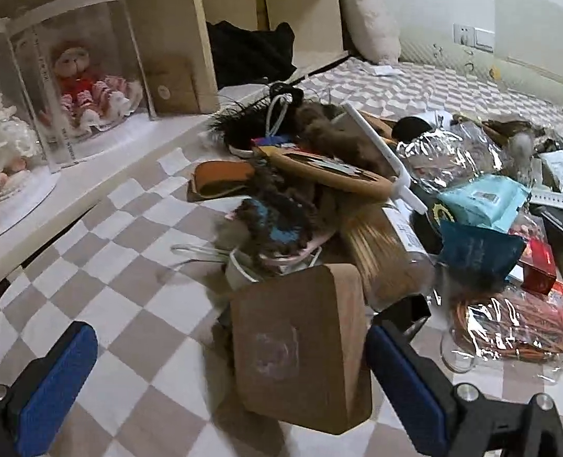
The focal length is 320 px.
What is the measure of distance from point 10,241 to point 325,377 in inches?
11.17

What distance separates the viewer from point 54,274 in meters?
0.211

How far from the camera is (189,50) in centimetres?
37.1

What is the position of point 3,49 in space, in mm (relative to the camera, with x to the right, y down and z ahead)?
(-284, -198, 205)

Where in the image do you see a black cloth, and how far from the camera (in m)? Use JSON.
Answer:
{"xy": [252, 49], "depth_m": 0.525}

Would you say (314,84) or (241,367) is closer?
(241,367)

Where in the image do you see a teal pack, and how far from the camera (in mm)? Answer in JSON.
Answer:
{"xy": [483, 201], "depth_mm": 244}

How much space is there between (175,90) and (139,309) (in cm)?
34.2

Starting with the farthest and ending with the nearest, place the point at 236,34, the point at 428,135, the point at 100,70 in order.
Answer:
the point at 236,34, the point at 100,70, the point at 428,135

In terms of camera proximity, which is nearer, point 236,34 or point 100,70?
point 100,70

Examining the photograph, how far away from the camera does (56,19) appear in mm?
248

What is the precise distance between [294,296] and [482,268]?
6.35 inches

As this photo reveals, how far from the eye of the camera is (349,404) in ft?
0.320

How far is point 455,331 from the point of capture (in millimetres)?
183

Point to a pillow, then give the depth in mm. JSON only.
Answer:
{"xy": [373, 15], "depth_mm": 804}

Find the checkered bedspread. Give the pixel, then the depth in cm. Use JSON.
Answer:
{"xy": [137, 271], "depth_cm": 21.6}

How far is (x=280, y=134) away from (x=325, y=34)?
732mm

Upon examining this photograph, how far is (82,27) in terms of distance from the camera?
30.1 centimetres

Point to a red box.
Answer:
(540, 263)

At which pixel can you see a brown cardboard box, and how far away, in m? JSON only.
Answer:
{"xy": [294, 344], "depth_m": 0.119}

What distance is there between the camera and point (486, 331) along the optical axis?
6.89 inches

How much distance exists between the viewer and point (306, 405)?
0.357ft

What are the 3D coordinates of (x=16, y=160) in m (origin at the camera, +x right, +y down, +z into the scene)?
(-0.274, -0.075, 0.248)
